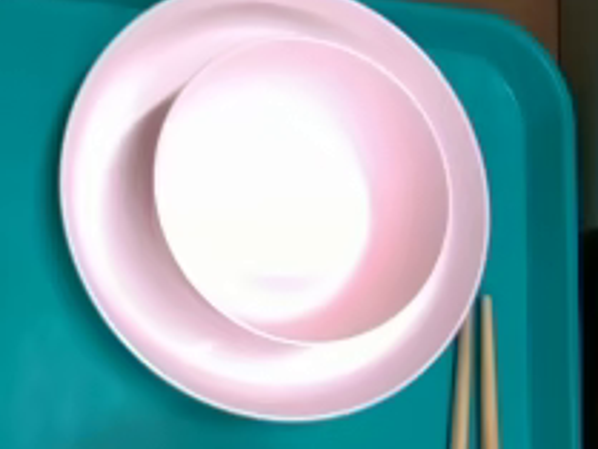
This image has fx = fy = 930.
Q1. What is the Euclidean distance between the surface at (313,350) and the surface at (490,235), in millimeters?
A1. 109 mm

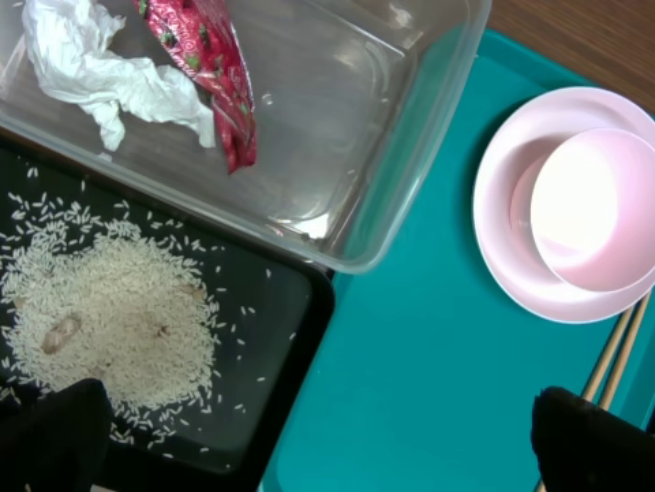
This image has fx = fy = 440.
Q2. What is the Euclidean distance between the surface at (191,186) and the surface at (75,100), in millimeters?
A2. 89 mm

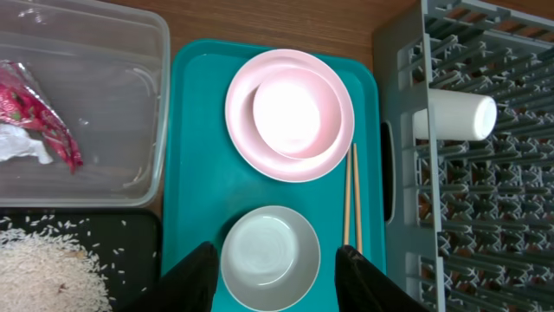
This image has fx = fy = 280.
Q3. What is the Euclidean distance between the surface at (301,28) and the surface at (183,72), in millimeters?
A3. 194 mm

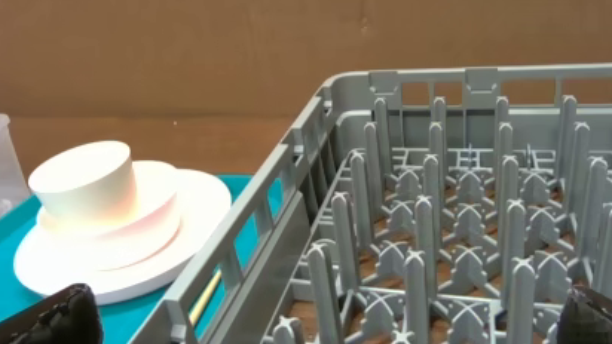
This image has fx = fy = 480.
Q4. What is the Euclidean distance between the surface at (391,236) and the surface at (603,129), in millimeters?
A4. 225 mm

